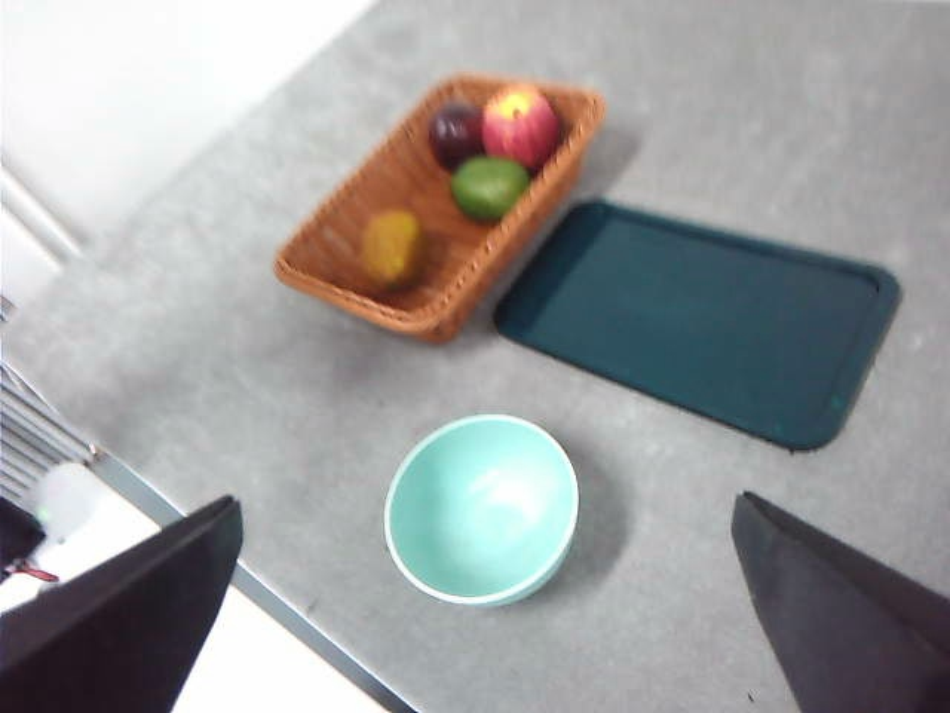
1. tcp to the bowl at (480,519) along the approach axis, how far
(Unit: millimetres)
274 millimetres
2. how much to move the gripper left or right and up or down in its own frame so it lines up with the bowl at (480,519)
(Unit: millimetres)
5 millimetres left and 193 millimetres down
